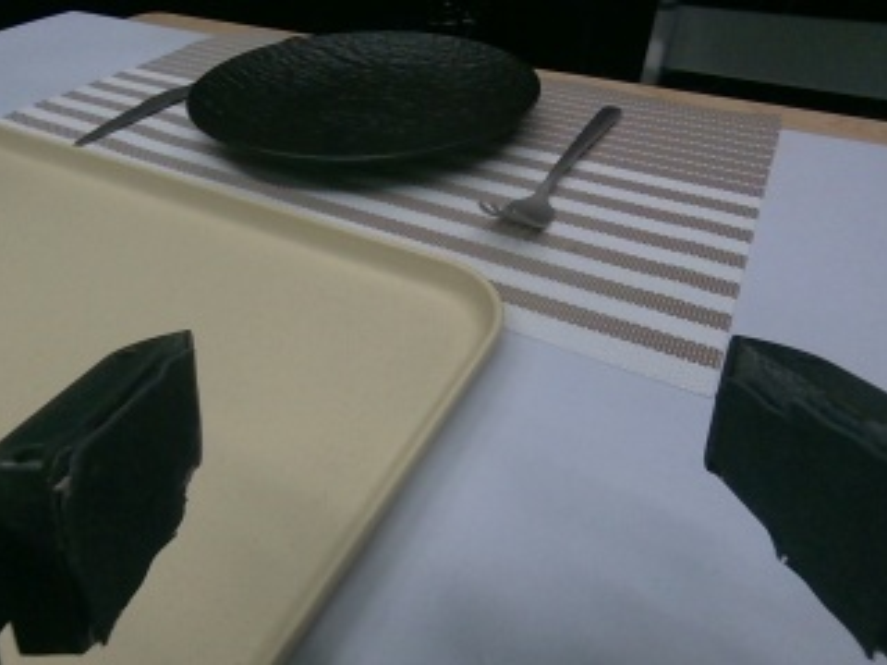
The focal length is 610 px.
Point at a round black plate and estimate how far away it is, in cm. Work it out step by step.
Location: (347, 95)
Endpoints: (189, 95), (536, 95)
Size in the image = 536 − 189 = 347 px
True size ≈ 20.3 cm
Depth = focal length × true size / size in the image = 610 × 20.3 / 347 = 35.7 cm
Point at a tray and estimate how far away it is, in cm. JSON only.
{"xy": [12, 253], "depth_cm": 27.0}
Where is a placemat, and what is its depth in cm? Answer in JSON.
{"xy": [619, 284], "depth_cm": 24.4}
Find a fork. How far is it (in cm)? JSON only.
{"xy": [530, 211], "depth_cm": 28.3}
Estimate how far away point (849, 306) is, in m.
0.230
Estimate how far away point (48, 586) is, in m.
0.061
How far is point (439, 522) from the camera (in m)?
0.167
